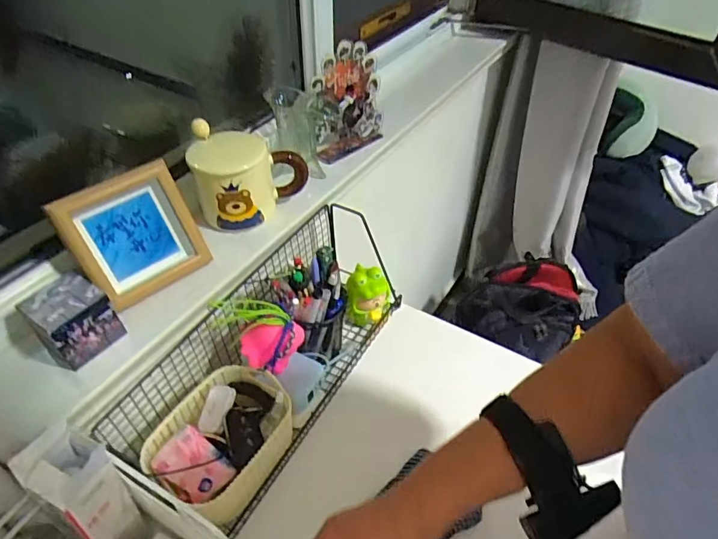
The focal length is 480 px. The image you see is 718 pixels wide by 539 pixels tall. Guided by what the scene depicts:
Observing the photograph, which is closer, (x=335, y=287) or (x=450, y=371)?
(x=335, y=287)

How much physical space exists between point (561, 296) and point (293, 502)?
926 mm

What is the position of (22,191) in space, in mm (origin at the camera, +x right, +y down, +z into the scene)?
(-385, -89, 550)

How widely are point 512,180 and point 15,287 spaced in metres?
1.287

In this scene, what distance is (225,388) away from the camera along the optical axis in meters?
0.558

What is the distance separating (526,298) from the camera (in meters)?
1.215

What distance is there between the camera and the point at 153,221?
0.510 metres

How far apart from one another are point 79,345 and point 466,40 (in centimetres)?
94.5

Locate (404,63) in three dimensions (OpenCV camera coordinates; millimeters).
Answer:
(87, -397, 927)

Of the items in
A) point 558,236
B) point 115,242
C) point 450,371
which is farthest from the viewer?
point 558,236

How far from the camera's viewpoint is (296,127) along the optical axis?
2.056 feet

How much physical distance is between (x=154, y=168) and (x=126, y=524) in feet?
1.157

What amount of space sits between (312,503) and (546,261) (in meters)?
0.938

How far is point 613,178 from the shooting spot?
56.01 inches

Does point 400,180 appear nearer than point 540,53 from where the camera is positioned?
No

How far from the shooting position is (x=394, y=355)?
0.685 m

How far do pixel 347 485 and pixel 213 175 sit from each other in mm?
379

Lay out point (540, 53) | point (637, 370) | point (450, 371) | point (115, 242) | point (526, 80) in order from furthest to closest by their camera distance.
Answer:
point (526, 80) → point (540, 53) → point (450, 371) → point (115, 242) → point (637, 370)

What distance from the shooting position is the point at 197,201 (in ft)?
1.858

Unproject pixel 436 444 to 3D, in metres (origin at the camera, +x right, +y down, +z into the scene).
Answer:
(0.095, 0.212, 0.584)

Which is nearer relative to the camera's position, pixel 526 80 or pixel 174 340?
pixel 174 340

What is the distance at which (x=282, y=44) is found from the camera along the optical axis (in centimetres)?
73.6

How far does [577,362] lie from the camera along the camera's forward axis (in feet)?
1.176
